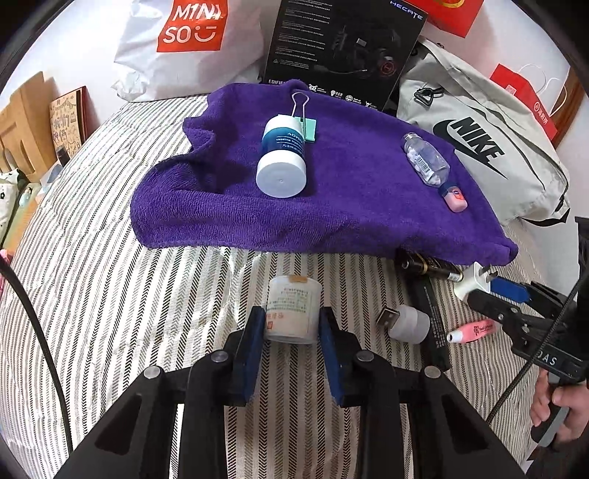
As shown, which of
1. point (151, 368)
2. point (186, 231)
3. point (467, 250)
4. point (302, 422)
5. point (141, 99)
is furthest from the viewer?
point (141, 99)

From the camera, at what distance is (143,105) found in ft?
0.743

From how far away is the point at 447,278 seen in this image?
155 mm

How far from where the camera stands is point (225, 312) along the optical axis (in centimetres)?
12.4

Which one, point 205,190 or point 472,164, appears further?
point 472,164

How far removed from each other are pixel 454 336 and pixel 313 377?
0.116m

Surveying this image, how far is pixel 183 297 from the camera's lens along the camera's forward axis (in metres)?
0.122

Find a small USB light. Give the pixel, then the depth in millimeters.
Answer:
[406, 322], 124 millimeters

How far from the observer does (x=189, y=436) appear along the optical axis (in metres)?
0.040

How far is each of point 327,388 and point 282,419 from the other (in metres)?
0.031

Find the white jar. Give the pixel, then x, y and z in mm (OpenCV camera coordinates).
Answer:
(292,313), at (1, 27, 105)

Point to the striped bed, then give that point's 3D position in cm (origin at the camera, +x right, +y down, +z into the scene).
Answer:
(110, 294), at (-11.7, 2.5, 11.0)

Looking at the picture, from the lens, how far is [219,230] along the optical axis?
0.416 ft

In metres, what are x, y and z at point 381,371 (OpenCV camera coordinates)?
(0.030, 0.039, 0.065)

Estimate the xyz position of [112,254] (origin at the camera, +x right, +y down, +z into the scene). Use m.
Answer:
(-0.126, -0.001, 0.123)

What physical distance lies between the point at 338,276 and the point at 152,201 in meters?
0.127

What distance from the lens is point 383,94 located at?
0.287 metres

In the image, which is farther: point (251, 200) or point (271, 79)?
point (271, 79)

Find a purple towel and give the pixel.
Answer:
(331,206)

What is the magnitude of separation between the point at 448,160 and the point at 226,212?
0.327 meters

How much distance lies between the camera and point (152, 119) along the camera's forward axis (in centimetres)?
20.9
